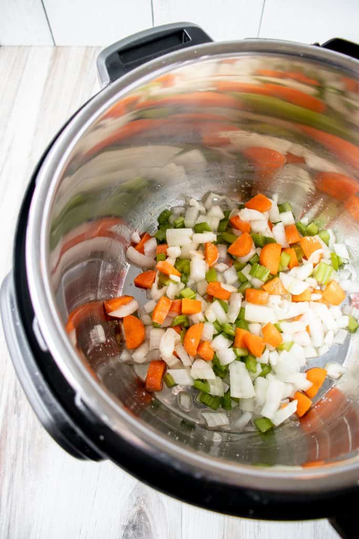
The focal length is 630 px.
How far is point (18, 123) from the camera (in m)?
0.76
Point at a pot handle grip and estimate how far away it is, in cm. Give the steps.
Location: (147, 48)
Endpoints: (97, 68), (201, 28)
Span in the image = sqrt((201 - 97)^2 + (68 - 28)^2) = 111 px
True span ≈ 9.0 cm
Depth = focal length * true span / span in the image = 630 * 9.0 / 111 = 51.1 cm
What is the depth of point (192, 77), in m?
0.52
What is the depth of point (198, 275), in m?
0.60
